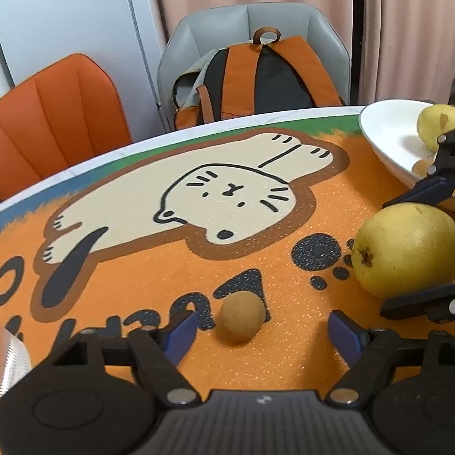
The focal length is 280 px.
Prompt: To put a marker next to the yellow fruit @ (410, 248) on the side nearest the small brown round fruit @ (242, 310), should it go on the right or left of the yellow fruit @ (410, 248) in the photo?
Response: left

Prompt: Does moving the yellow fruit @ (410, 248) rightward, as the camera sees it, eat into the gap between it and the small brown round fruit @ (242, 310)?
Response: no

